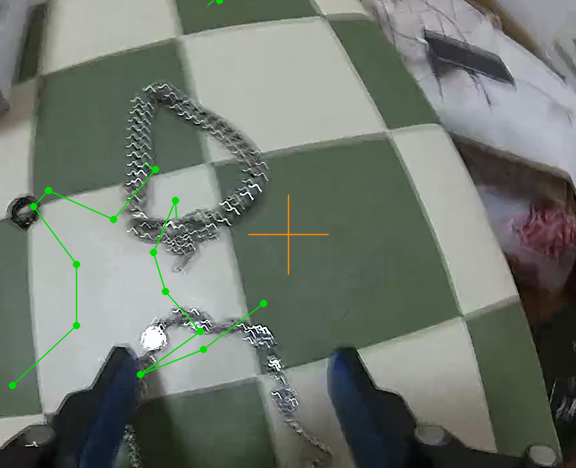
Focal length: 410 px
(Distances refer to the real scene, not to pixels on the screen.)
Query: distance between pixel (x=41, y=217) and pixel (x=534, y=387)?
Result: 204 mm.
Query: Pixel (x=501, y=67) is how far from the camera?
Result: 557 mm.
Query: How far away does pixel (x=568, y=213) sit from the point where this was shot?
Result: 439 mm.
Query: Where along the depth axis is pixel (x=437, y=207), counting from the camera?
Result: 154 mm.
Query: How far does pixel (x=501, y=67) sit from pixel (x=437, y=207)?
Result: 562 mm.
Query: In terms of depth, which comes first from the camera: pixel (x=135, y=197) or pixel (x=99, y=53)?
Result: Pixel (x=135, y=197).
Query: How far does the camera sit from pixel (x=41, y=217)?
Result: 138 mm.
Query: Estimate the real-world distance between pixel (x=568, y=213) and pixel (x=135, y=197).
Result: 519 mm.
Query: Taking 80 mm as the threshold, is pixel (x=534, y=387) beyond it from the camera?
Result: Yep.
